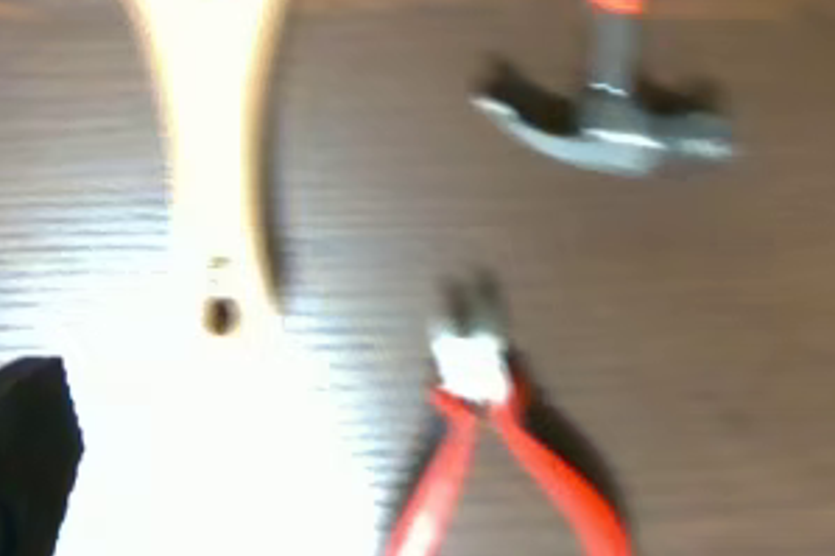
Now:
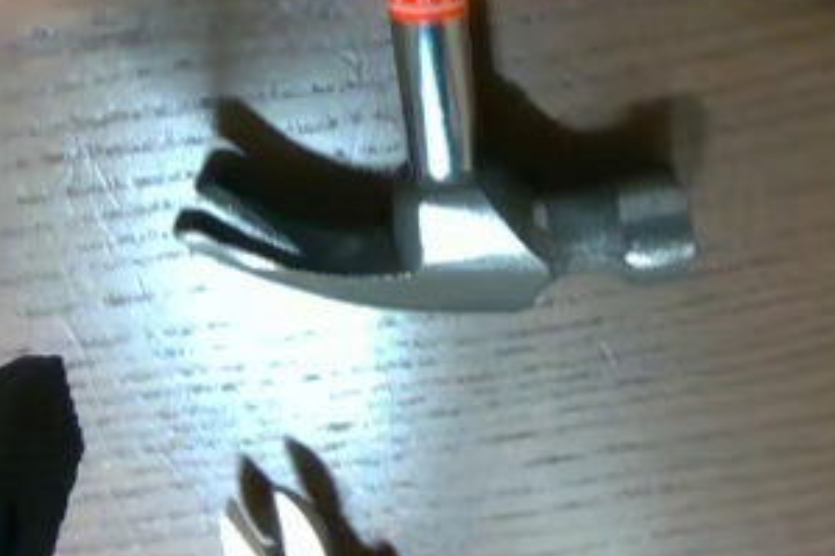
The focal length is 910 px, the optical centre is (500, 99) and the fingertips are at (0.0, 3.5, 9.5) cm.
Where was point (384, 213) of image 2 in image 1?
[570, 111]
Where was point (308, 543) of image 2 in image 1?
[485, 326]
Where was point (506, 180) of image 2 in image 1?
[644, 101]
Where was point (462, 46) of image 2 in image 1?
[634, 30]
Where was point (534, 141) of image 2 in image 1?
[649, 89]
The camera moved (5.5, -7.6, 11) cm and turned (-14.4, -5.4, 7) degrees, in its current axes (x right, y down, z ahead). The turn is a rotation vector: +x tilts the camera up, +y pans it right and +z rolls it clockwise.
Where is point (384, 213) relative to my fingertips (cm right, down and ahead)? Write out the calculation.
Match in image 1: (570, 111)
Lens distortion: small
Without the rotation = (570, 111) rotated by (14.4, 5.4, -7) degrees = (647, -137)
Parallax in y = -137 - 213 = -350 px
Pixels from centre = -137 - 99 = -236 px
Depth = (focal length * move down - pixels from centre * move ahead) / parallax = (910 * (-7.6) - (-236) * 11) / (-350) = (-6916 - (-2596)) / (-350) = -4320 / (-350) = 12.3 cm
Right of the camera = (x - centre x) * depth / focal length = (384 - 500) * 12.3 / 910 = -1.6 cm
Down from the camera = (y - centre y) * depth / focal length = (213 - 99) * 12.3 / 910 = 1.5 cm
Offset = (right, down, depth) - fingertips = (-1.6, 1.5, 12.3) - (0.0, 3.5, 9.5) = (-1.6, -2.0, 2.8) cm
Would closing now pinch that exact spot? no
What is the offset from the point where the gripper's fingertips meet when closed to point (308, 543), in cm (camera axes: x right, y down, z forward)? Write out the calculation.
Match in image 1: (485, 326)
Lens distortion: small
Without the rotation = (485, 326) rotated by (14.4, 5.4, -7) degrees = (584, 88)
Parallax in y = 88 - 543 = -455 px
Pixels from centre = 88 - 99 = -11 px
Depth = (focal length * move down - pixels from centre * move ahead) / parallax = (910 * (-7.6) - (-11) * 11) / (-455) = (-6916 - (-121)) / (-455) = -6795 / (-455) = 14.9 cm
Right of the camera = (x - centre x) * depth / focal length = (308 - 500) * 14.9 / 910 = -3.1 cm
Down from the camera = (y - centre y) * depth / focal length = (543 - 99) * 14.9 / 910 = 7.3 cm
Offset = (right, down, depth) - fingertips = (-3.1, 7.3, 14.9) - (0.0, 3.5, 9.5) = (-3.1, 3.8, 5.4) cm
Would closing now pinch that exact spot? no
